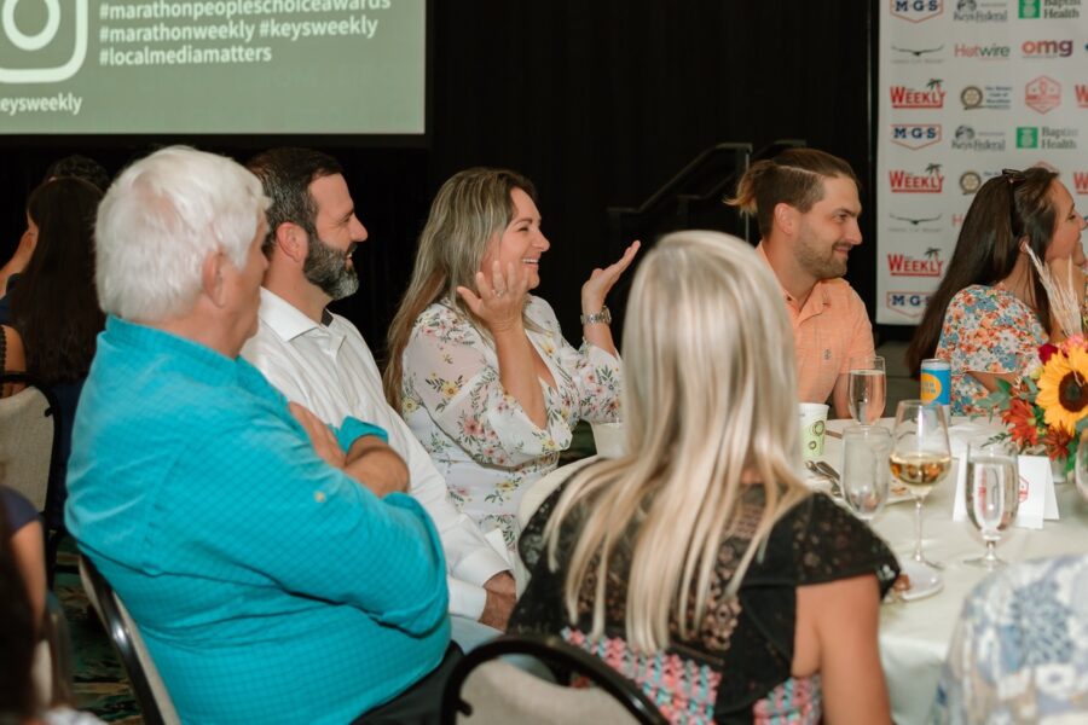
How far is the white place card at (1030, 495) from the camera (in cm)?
210.5
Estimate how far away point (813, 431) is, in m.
2.461
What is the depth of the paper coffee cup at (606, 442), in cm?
259.8
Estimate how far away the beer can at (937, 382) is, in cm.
266.6
